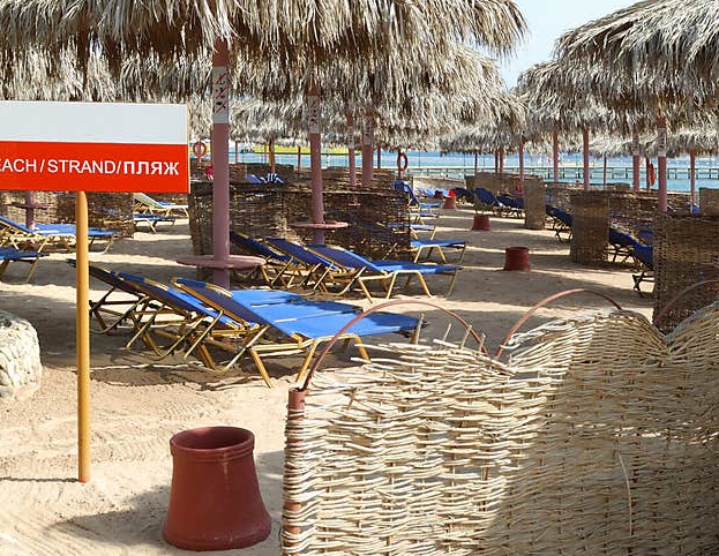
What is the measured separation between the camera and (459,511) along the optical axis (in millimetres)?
2752

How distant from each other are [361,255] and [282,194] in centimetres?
121

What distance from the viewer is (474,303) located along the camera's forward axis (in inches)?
355

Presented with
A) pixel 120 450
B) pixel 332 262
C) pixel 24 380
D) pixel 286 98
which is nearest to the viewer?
pixel 120 450

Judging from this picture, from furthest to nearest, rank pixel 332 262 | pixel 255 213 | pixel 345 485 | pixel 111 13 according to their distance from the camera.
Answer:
pixel 255 213, pixel 332 262, pixel 111 13, pixel 345 485

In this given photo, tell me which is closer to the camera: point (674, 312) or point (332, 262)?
point (674, 312)

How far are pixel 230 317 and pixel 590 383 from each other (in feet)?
11.1

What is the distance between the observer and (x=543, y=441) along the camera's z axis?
287 centimetres

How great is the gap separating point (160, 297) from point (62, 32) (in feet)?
8.12

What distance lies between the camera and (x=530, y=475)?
2.87 metres

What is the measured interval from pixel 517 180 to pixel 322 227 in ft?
62.3

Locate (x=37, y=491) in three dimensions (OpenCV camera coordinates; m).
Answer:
(-1.38, 0.92, 4.01)

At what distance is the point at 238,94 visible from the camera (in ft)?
44.7

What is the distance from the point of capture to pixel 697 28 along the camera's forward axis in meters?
7.84

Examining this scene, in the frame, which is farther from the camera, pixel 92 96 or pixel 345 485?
pixel 92 96

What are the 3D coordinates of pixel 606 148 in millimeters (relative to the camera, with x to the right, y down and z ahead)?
(8702, -4576, 33088)

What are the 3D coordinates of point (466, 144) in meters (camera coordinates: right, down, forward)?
(3.94, -4.90, 34.46)

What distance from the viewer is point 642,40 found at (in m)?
8.12

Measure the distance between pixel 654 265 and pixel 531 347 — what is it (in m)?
5.36

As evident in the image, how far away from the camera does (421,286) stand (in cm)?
998

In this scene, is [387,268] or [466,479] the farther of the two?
[387,268]

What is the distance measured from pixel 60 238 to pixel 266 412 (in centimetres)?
792

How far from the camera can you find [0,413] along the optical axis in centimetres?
508
